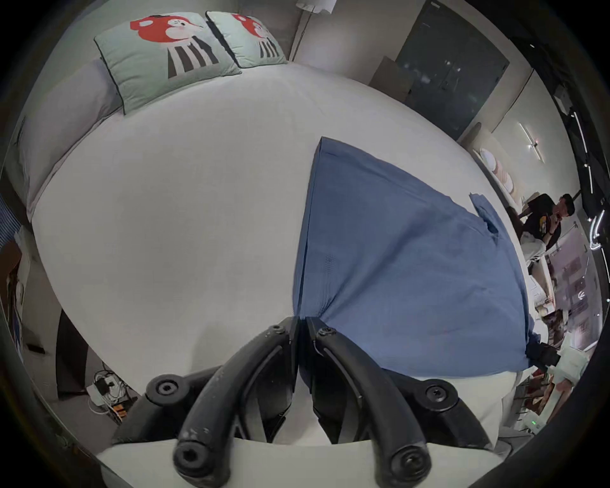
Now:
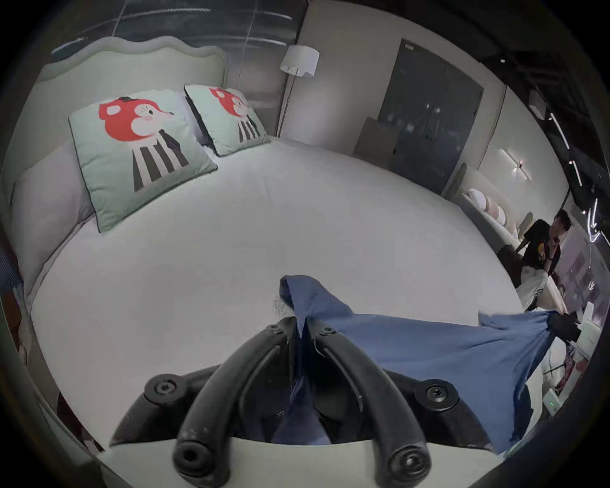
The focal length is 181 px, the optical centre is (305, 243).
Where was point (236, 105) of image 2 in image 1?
[257, 28]
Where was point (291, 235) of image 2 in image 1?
[322, 109]
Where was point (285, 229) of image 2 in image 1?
[316, 106]
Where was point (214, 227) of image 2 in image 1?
[251, 97]
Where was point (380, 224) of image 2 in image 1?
[397, 127]
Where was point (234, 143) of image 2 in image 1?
[255, 57]
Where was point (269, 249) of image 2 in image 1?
[305, 112]
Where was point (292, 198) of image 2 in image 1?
[318, 93]
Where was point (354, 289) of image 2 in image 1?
[381, 149]
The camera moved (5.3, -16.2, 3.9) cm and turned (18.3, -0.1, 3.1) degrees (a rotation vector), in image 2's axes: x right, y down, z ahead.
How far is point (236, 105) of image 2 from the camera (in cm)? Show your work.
Match in image 1: (257, 28)
Lens distortion: too large to triangulate
Estimated depth ≈ 65.9 cm
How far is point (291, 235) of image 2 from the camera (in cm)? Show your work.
Match in image 1: (322, 109)
Lens distortion: too large to triangulate
Estimated depth ≈ 36.0 cm
